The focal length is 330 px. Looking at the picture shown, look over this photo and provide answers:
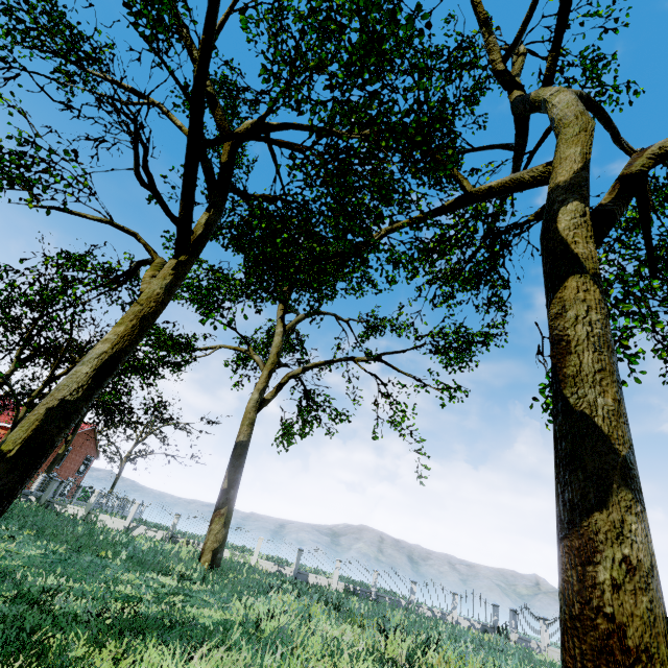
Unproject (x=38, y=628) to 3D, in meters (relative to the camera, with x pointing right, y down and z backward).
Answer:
(-4.93, 4.91, -5.57)

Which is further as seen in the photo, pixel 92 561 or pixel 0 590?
pixel 92 561

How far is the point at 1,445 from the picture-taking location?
559 cm

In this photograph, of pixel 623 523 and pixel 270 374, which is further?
pixel 270 374

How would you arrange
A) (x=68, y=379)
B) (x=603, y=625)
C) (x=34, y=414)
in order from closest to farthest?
(x=603, y=625), (x=34, y=414), (x=68, y=379)

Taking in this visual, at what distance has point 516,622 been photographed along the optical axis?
23.1 meters

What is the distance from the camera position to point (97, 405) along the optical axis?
112 ft

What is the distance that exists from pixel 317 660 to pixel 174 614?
4493mm

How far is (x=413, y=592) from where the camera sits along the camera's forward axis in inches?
985

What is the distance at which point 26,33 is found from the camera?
973cm

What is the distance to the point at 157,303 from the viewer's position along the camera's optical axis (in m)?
7.90

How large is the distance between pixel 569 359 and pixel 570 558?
2274 mm

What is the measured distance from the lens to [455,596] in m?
25.3

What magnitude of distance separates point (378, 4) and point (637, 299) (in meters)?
9.33

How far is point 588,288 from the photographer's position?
473 centimetres

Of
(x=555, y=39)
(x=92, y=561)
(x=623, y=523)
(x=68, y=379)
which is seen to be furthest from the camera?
(x=92, y=561)

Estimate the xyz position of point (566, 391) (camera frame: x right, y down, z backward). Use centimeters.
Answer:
(293, 73, -421)

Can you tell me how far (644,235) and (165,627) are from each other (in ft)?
45.2

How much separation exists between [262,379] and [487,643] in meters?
20.5

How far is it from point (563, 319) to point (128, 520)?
3070 centimetres

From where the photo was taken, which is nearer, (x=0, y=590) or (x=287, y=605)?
(x=0, y=590)

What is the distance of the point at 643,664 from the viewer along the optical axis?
9.31ft

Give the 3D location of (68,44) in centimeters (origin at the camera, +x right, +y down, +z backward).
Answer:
(-866, -944, -1089)
